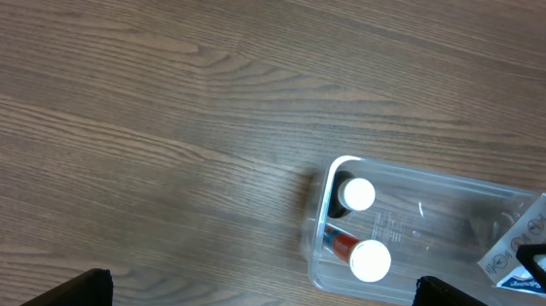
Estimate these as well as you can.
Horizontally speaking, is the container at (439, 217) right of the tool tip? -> Yes.
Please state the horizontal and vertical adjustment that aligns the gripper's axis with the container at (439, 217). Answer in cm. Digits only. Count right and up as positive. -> 23.4, -16.0
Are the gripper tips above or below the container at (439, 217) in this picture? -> Below.
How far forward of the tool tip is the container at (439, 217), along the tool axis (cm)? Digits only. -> 27.9
